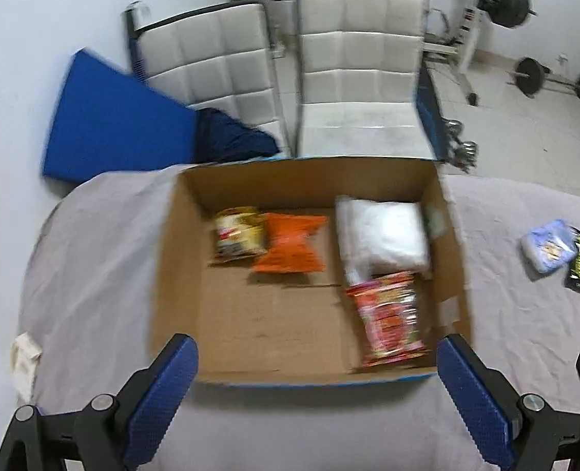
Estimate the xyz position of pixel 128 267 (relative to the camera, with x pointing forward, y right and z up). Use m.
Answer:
(0.429, -0.245, -0.046)

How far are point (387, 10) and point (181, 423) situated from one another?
1058 millimetres

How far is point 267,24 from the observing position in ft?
2.358

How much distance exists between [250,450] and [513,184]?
1.917 ft

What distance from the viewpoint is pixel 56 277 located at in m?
0.417

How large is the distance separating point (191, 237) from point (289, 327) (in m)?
0.176

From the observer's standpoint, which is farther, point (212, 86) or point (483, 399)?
point (212, 86)

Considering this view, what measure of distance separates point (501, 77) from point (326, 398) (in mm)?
2440

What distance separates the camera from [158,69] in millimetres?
753

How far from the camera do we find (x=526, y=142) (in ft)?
4.605

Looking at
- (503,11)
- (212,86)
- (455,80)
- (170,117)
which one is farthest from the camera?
(455,80)

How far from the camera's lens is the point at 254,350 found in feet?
1.225

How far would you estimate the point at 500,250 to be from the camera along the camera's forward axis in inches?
15.72

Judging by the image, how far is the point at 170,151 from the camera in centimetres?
75.5

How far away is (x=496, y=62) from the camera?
68.79 inches

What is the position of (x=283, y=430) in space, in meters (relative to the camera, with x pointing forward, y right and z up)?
(0.326, -0.013, -0.234)

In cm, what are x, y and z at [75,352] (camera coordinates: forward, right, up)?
(37.0, -33.0, -17.2)

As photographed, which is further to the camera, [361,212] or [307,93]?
[307,93]

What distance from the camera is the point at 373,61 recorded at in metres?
0.858

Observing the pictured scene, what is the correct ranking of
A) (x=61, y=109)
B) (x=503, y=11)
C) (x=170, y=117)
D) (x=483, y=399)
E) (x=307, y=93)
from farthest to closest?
(x=503, y=11), (x=307, y=93), (x=170, y=117), (x=61, y=109), (x=483, y=399)

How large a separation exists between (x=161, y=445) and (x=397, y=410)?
30.9cm

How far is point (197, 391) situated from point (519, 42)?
106.57 inches

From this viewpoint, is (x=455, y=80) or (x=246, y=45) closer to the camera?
(x=246, y=45)
